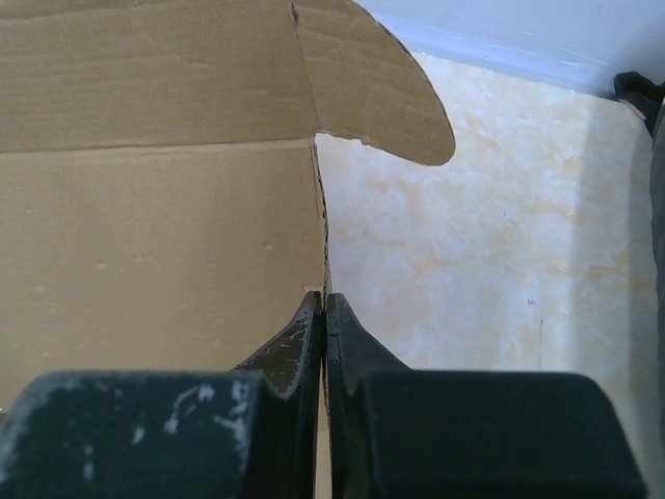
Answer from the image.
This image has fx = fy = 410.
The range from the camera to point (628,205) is 14.4 inches.
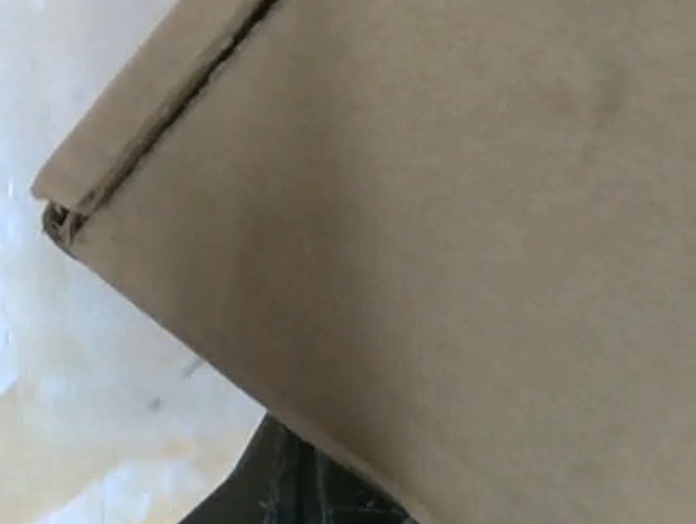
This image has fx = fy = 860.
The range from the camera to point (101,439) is 6.1 inches.
